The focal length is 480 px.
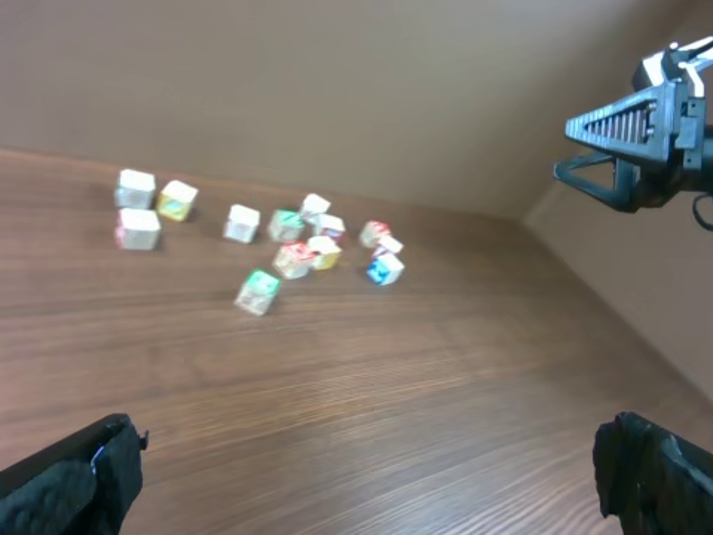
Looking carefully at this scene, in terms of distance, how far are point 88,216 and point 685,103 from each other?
54.4 centimetres

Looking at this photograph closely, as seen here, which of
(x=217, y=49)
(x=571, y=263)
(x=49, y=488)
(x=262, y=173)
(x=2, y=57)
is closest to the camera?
(x=49, y=488)

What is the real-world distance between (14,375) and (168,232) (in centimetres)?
22.4

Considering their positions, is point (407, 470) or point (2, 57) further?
point (2, 57)

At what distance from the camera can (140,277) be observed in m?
0.46

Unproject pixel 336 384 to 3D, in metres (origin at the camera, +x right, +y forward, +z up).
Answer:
(-0.019, 0.471, -0.114)

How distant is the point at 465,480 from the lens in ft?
1.48

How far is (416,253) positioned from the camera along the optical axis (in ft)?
2.53

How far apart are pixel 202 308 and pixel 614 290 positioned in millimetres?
905

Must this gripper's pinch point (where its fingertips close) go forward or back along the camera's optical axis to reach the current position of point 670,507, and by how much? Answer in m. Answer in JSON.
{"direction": "back", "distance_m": 0.020}

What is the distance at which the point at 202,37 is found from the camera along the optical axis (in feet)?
1.76

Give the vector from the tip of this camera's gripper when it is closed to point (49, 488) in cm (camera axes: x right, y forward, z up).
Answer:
(-4.8, -2.3, 0.1)

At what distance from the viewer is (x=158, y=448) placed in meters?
0.34

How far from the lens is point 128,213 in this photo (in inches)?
18.73

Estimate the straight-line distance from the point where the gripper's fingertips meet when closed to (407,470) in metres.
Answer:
0.37

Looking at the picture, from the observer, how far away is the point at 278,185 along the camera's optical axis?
72.7 cm

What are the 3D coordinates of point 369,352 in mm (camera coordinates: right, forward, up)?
(14, 529, -94)

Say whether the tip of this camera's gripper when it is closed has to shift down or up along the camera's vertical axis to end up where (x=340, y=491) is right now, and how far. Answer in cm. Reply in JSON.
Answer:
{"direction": "down", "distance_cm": 14.4}

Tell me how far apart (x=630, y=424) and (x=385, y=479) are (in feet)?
1.18

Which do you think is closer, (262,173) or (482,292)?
(262,173)

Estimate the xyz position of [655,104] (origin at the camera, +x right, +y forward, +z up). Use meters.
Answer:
(0.226, 0.353, 0.123)

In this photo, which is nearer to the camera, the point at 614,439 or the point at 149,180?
the point at 614,439

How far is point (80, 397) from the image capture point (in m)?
0.35

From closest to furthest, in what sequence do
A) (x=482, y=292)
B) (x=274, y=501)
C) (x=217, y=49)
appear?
(x=274, y=501)
(x=217, y=49)
(x=482, y=292)

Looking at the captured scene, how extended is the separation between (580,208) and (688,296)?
0.953 feet

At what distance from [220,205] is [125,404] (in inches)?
12.25

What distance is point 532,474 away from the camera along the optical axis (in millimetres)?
498
